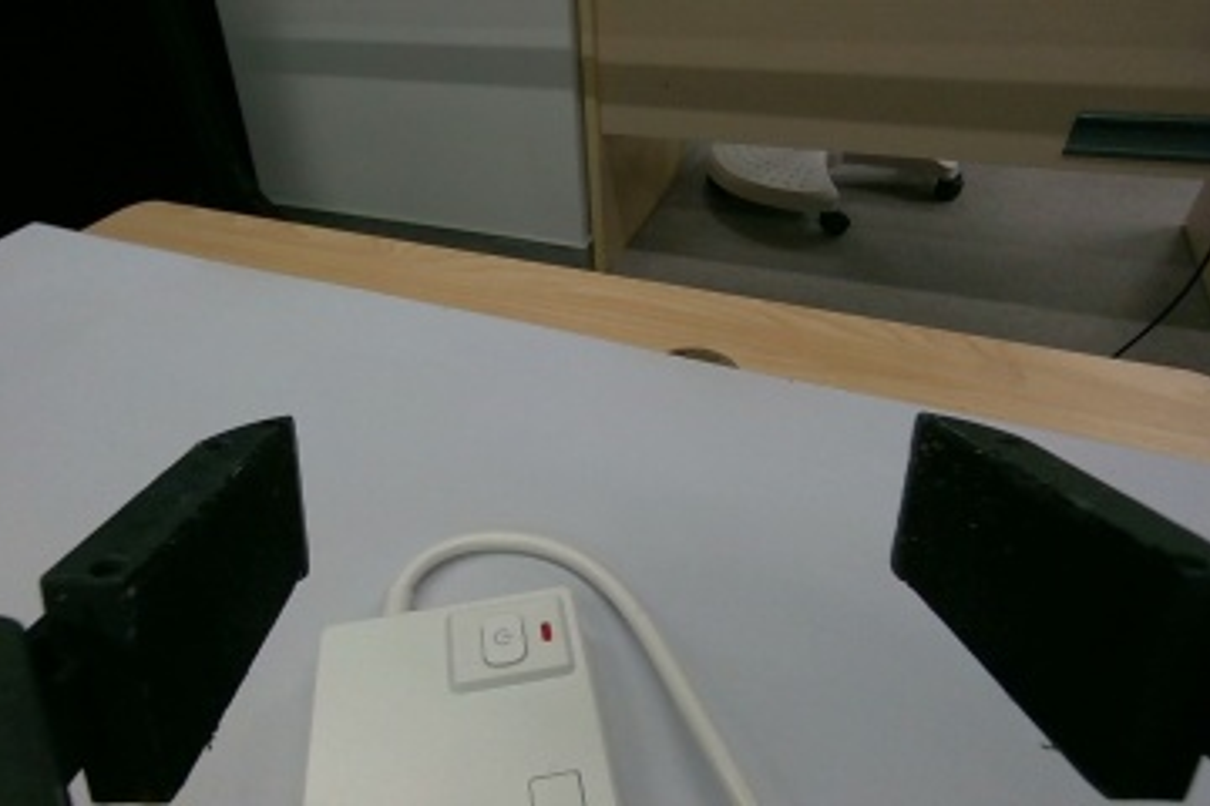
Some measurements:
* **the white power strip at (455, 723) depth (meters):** 0.21
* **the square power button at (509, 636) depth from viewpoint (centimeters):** 23
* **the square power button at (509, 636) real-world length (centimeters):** 4
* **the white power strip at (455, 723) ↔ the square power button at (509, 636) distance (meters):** 0.03
